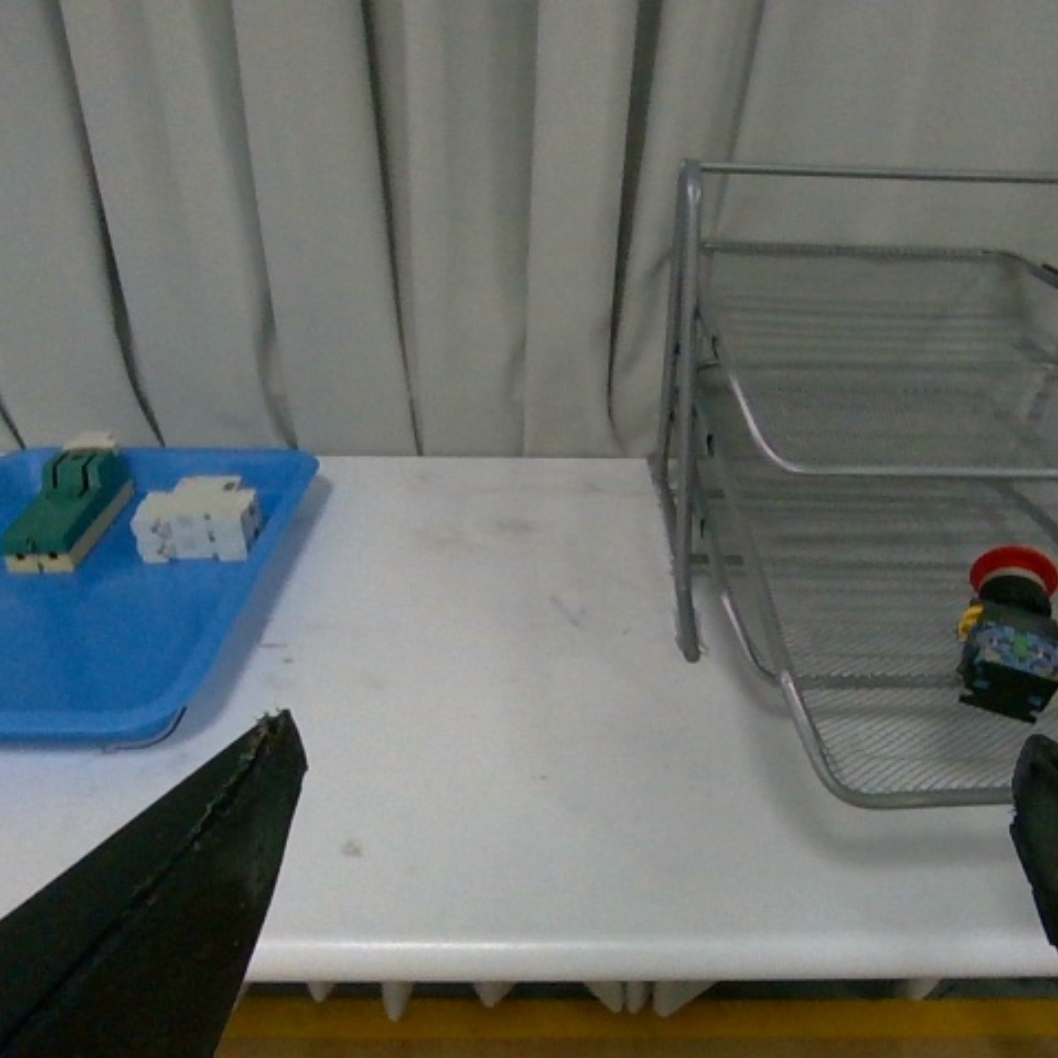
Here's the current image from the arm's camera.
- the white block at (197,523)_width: 0.083 m
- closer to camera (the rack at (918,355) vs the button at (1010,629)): the button
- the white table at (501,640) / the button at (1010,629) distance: 0.278 m
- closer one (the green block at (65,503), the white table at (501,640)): the white table
